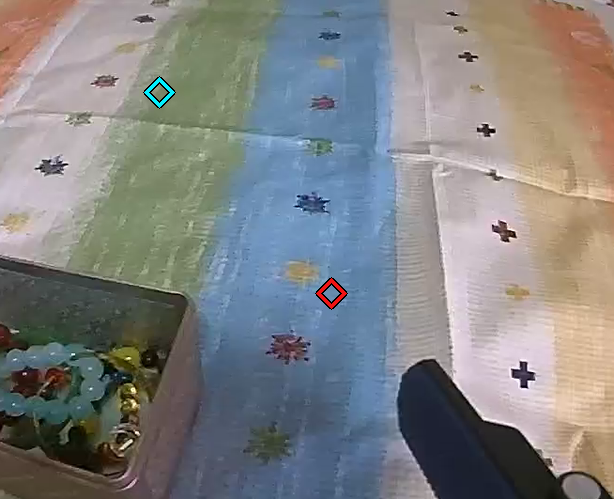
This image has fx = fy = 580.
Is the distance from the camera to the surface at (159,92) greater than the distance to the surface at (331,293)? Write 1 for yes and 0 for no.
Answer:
1
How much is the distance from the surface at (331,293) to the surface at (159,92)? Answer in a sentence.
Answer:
Between the surface at (331,293) and the surface at (159,92), the distance is 24.3 centimetres.
